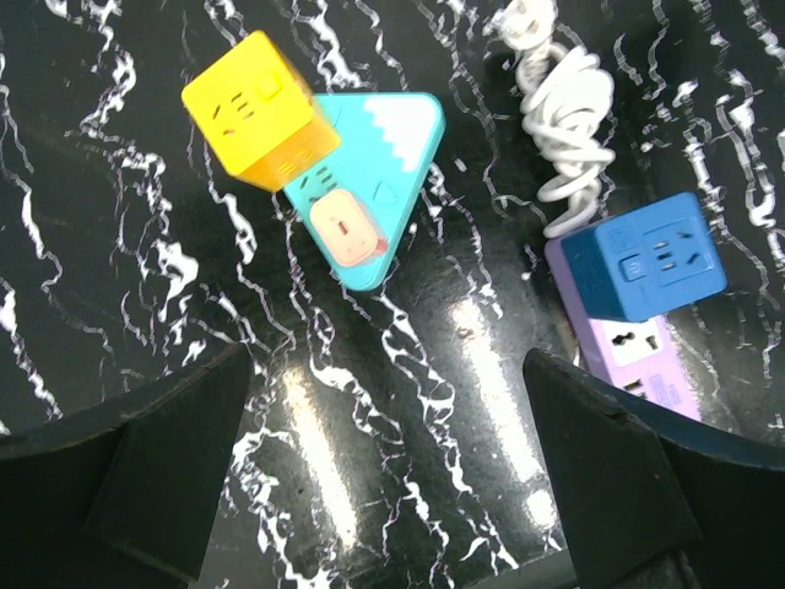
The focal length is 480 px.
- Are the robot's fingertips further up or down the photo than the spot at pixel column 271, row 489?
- Up.
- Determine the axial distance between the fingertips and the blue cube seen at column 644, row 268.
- 10.0 cm.
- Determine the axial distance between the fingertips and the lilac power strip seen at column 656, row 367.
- 9.2 cm.
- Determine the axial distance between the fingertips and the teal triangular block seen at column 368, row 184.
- 17.8 cm.
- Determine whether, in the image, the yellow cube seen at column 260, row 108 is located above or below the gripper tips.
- Above.
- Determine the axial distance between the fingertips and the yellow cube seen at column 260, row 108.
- 16.6 cm.
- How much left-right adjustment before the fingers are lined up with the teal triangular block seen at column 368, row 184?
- Left by 1.6 cm.
